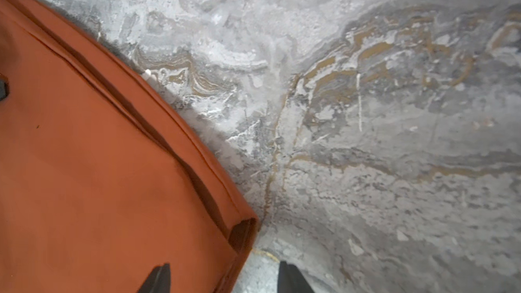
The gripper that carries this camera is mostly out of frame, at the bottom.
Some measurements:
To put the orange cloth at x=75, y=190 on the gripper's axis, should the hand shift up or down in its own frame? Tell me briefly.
Move down.
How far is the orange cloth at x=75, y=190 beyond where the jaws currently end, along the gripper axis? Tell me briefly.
Looks like 0.093 m.
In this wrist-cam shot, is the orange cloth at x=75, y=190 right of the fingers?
no
